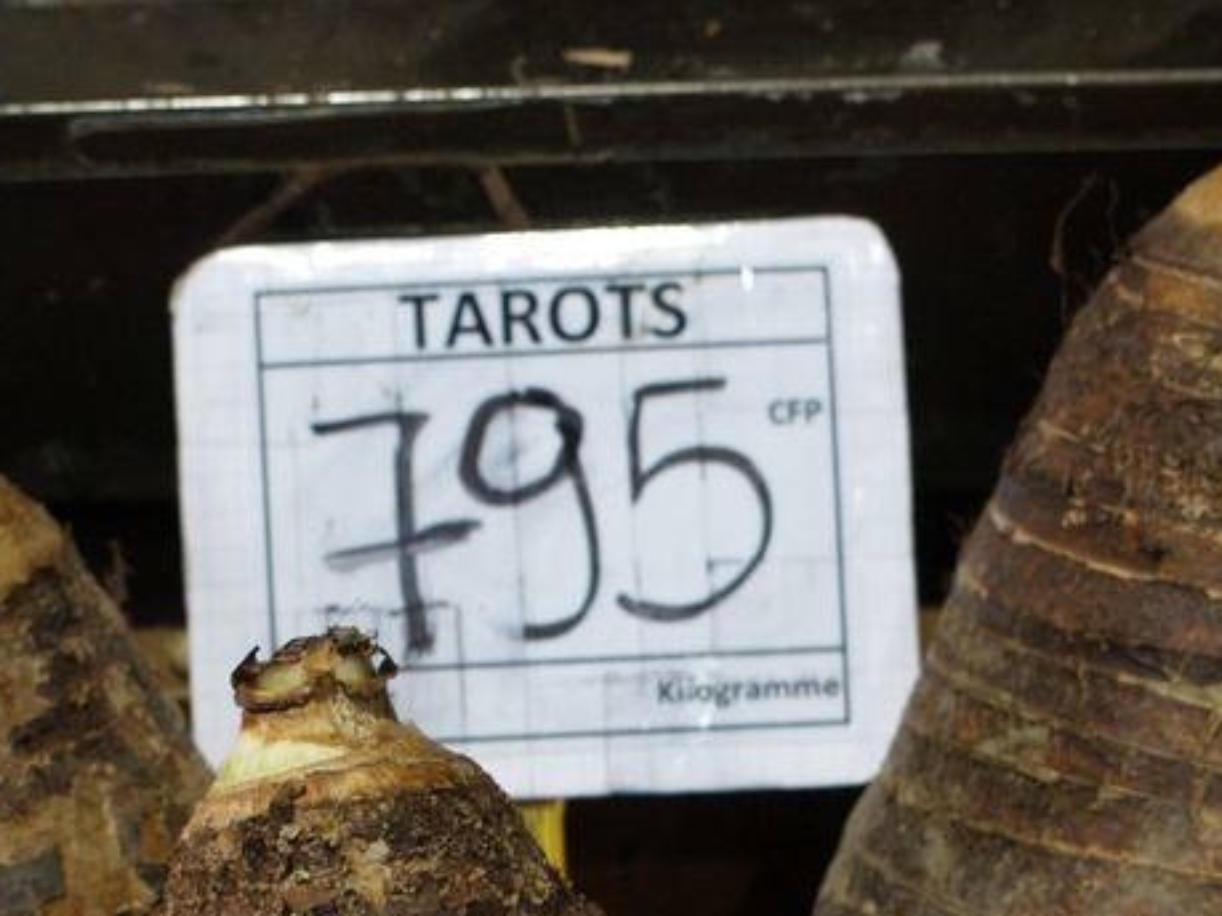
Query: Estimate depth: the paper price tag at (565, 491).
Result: Approx. 57.5 centimetres
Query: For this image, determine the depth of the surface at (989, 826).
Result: Approx. 50.6 centimetres
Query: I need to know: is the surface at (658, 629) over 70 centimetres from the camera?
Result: Nope
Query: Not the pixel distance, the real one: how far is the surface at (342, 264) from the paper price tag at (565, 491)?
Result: Approx. 4.6 centimetres
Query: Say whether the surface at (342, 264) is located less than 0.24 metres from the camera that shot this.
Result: Nope
